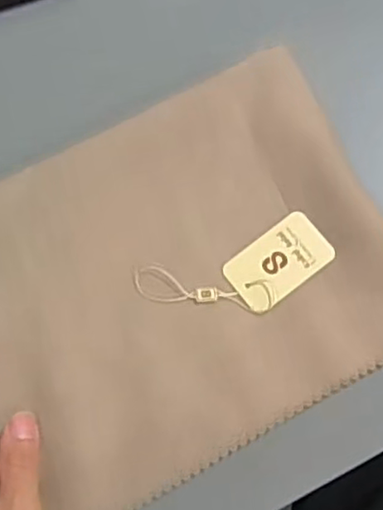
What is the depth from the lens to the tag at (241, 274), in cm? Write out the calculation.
Edges: (150, 301), (325, 236)
Actual size across the line of sight ~ 11.7 cm
Apparent size = sqrt((325 - 150)**2 + (301 - 236)**2) = 187 px
Focal length ~ 640 px
Distance = focal length * actual size / apparent size = 640 * 11.7 / 187 = 40.0 cm
